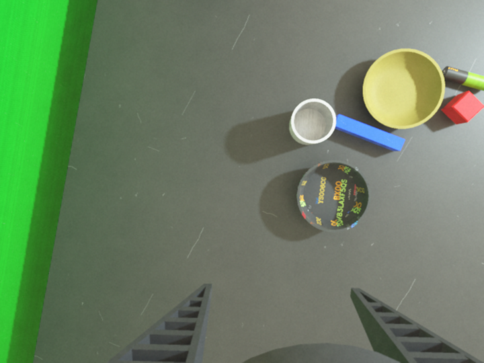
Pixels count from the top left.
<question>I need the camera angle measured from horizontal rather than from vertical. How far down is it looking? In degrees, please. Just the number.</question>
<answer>84</answer>
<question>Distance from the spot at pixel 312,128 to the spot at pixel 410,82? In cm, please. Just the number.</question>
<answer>12.2</answer>
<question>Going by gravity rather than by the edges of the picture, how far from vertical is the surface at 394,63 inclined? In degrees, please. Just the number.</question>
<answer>50</answer>
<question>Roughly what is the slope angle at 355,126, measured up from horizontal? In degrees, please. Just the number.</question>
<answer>0</answer>
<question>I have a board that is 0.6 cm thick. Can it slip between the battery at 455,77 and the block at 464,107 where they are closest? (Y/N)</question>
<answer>Y</answer>
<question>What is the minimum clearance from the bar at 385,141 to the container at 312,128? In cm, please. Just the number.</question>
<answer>0.5</answer>
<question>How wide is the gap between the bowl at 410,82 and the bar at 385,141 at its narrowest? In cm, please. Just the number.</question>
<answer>0.7</answer>
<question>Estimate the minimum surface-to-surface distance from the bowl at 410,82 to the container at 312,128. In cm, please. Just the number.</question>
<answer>4.2</answer>
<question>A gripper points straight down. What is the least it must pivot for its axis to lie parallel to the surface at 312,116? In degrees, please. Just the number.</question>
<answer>90</answer>
